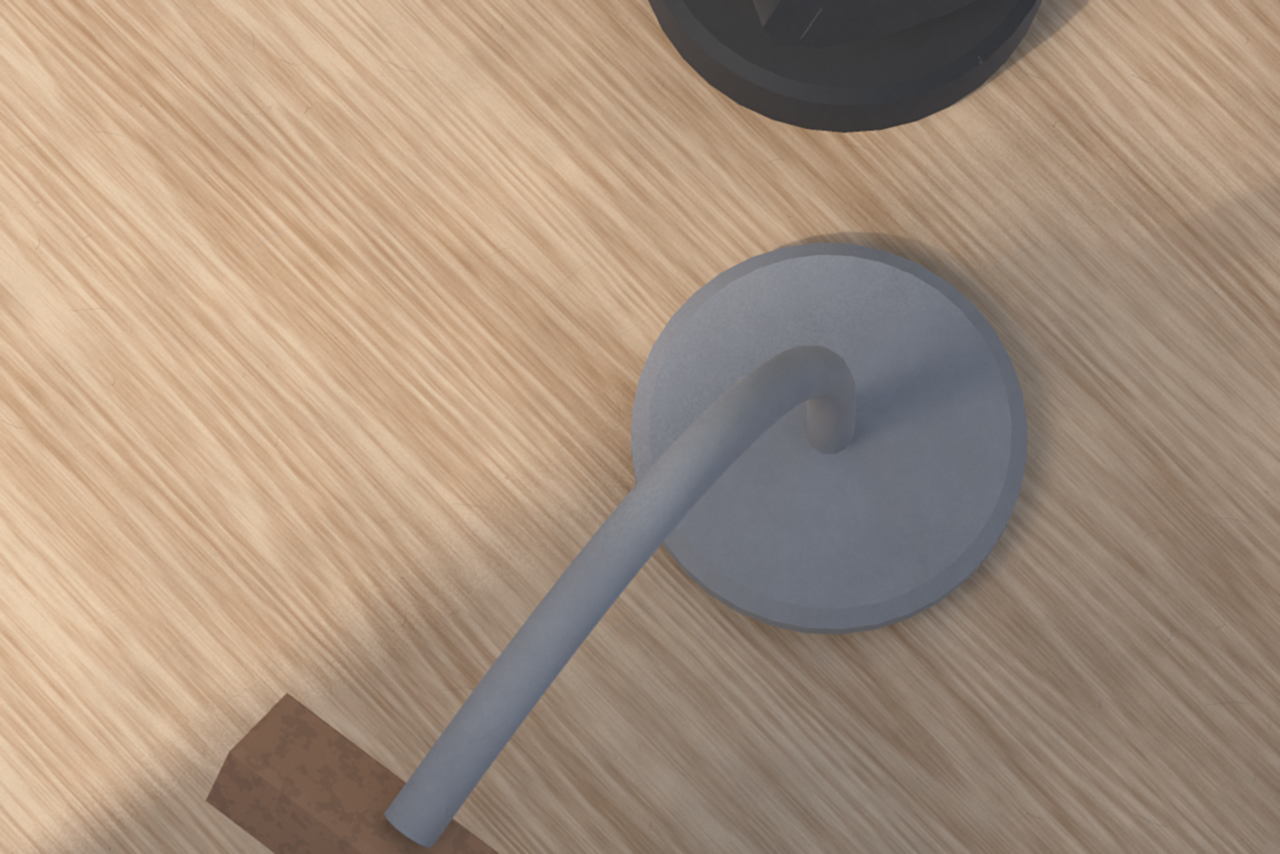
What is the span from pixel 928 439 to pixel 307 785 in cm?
29.6

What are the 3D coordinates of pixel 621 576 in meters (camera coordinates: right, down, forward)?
(-0.004, 0.036, 1.189)

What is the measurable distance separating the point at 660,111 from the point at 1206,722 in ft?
0.785

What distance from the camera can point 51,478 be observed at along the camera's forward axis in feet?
4.718

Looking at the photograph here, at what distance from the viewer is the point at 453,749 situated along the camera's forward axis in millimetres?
1182

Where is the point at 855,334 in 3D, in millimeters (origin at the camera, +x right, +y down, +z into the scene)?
(62, -27, 1431)

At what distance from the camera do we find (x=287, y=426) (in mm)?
1442

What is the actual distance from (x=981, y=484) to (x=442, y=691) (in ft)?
0.541

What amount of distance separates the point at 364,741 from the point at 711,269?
171 millimetres

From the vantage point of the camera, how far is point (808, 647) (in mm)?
1428

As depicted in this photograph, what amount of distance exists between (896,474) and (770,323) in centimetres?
5.7

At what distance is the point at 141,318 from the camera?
144.9cm

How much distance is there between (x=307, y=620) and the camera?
142.9 centimetres

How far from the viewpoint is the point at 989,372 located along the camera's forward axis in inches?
56.23

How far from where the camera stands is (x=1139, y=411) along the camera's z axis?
4.739 ft

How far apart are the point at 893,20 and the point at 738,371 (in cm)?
11.2

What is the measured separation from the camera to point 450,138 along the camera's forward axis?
146.2 cm

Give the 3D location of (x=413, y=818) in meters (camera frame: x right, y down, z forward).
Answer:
(-0.054, 0.093, 1.184)
